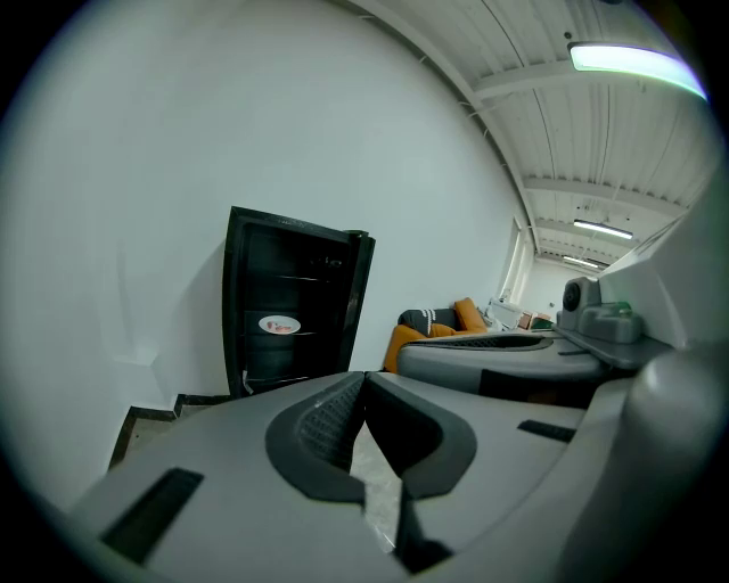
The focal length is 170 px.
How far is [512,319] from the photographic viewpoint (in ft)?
6.83

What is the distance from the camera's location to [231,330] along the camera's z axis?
42.5 centimetres

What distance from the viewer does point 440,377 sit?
73mm

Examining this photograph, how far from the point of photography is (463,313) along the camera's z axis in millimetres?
1597

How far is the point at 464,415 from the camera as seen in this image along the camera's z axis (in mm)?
56

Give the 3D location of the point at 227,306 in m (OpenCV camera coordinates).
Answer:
(-0.385, 0.045, 0.406)

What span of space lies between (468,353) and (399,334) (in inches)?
49.52

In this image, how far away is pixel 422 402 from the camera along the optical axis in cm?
6.9

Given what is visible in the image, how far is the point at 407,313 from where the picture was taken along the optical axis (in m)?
1.30

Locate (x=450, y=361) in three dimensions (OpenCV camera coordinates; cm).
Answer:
(3.9, 3.2, 7.1)

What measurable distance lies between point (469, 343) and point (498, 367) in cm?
3.4

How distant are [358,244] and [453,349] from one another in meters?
0.50

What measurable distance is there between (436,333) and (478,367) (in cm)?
133.4

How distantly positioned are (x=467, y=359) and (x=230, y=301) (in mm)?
535

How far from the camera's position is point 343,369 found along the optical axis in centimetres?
64.4

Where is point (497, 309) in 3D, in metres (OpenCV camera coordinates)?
(2.009, 0.276, 2.231)

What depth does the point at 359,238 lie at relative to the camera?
1.756 ft
